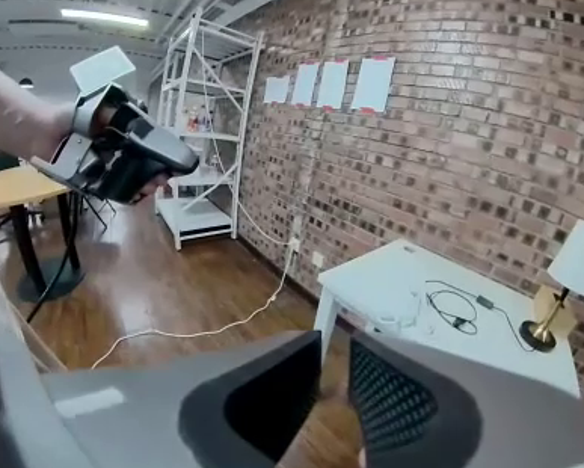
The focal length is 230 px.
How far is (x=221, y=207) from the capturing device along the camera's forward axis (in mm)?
2619

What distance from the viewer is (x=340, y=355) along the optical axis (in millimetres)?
1279

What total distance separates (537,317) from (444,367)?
0.909 m

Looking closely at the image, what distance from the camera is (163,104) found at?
2410 mm

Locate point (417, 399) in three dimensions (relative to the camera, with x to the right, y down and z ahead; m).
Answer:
(0.038, 0.055, 0.058)

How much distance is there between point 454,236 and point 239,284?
1511 mm

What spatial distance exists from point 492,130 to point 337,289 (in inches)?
34.44

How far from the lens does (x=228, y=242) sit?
2.341 meters

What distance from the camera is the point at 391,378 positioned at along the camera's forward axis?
0.074 metres

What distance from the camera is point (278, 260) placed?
1906mm

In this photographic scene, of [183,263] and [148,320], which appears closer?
[148,320]

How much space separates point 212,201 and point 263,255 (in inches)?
46.61

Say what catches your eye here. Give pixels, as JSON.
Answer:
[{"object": "lamp", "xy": [578, 261]}]

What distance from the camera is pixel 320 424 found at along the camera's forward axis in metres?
0.899

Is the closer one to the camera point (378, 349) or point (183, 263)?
point (378, 349)

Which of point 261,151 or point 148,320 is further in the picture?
point 261,151

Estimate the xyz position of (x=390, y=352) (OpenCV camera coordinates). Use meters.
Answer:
(0.038, 0.050, 0.083)

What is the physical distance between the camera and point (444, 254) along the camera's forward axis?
2.921ft
